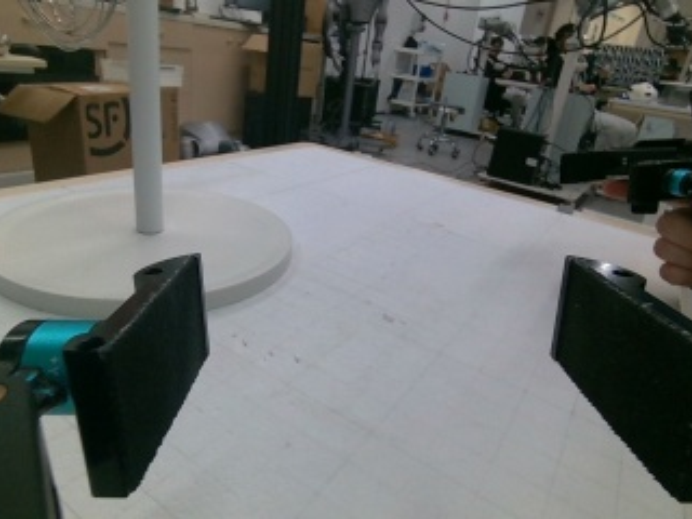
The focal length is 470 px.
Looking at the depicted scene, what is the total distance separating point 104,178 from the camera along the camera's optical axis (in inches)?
19.11

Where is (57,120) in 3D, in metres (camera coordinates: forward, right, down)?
(1.638, -1.029, -0.497)

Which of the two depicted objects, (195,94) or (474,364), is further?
(195,94)

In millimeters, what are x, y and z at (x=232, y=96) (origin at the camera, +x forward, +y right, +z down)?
(3365, -821, -1178)

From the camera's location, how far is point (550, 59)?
3332mm

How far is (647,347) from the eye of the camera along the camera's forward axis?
75 mm

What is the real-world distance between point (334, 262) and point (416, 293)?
6.9cm

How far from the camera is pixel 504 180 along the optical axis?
3.245 metres

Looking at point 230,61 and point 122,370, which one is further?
point 230,61

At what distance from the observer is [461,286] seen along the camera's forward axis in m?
0.355

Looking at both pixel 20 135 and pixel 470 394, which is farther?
pixel 20 135

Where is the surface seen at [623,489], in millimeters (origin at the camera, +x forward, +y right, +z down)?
(198, 116, 97)

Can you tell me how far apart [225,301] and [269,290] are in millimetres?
34

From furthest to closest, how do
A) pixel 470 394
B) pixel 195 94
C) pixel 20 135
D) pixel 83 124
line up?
1. pixel 195 94
2. pixel 20 135
3. pixel 83 124
4. pixel 470 394

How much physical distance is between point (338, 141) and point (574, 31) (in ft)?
5.879

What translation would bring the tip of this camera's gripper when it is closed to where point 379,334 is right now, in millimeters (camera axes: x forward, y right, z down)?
(166, 13, 37)

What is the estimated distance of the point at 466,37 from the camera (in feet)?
16.293

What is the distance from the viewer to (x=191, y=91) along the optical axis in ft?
10.041

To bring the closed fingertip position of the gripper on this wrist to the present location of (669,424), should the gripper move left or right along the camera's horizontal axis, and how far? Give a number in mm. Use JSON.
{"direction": "right", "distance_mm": 41}

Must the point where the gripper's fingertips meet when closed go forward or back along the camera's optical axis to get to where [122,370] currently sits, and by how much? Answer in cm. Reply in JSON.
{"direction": "back", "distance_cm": 4.6}

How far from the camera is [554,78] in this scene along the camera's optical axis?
3.309m

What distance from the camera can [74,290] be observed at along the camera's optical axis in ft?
0.840

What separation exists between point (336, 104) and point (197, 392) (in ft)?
12.331

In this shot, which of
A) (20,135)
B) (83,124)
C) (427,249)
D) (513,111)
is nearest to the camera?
(427,249)

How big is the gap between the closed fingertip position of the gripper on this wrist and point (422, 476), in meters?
0.113

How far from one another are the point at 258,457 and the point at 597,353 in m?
0.142

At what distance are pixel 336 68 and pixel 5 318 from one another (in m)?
3.702
